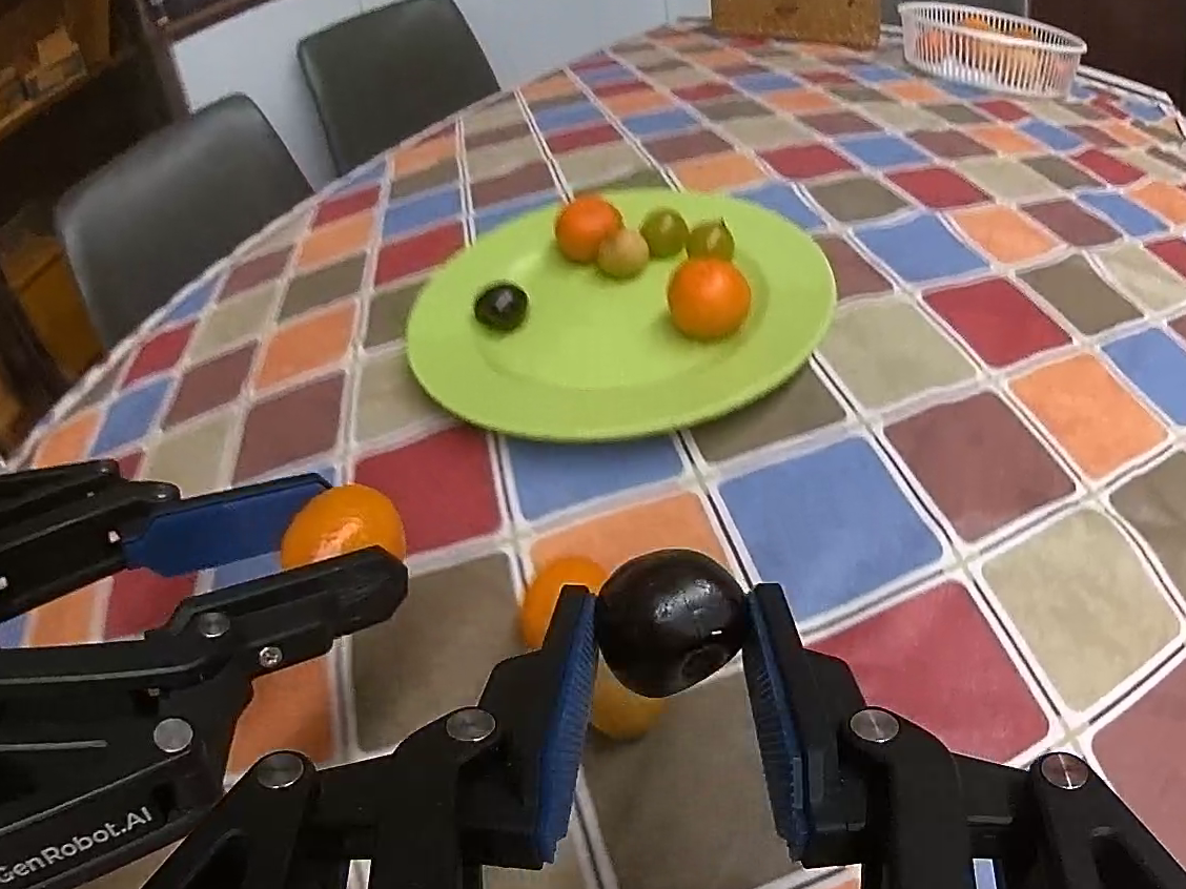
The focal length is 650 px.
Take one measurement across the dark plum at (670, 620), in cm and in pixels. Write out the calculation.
Actual span: about 2.7 cm
Opposite edges: (636, 557), (704, 680)
Apparent span = sqrt((704 - 636)^2 + (680 - 557)^2) = 141 px
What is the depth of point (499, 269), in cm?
36.4
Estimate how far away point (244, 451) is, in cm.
29.3
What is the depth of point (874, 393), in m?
0.28
